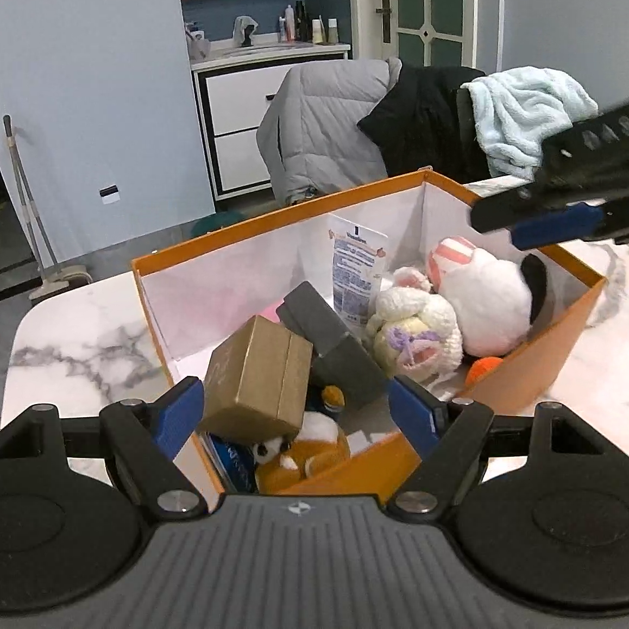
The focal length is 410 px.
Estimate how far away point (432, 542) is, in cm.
5.0
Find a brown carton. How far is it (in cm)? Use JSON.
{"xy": [258, 372], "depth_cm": 20.3}
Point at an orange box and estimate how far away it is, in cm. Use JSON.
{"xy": [200, 287], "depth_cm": 30.9}
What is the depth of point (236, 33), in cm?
174.4
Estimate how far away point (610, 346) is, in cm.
31.0
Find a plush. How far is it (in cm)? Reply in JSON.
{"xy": [318, 448], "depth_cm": 20.8}
